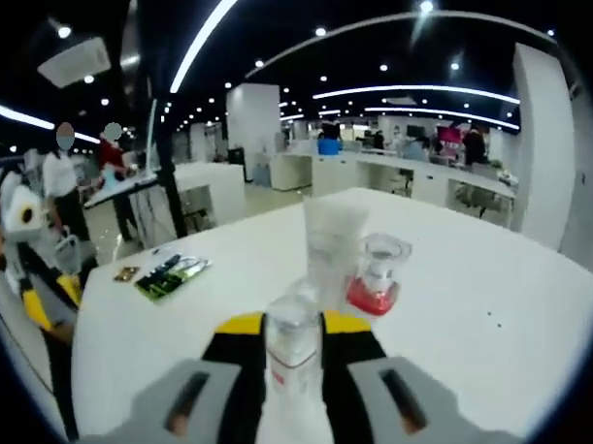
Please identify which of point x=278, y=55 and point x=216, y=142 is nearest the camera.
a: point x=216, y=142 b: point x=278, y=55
b: point x=278, y=55
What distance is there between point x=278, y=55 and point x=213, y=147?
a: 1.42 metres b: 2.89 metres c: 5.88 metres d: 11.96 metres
b: 2.89 metres
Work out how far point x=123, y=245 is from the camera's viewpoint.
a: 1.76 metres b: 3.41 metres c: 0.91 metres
a: 1.76 metres
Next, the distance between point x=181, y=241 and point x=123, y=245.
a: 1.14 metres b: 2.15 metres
b: 2.15 metres
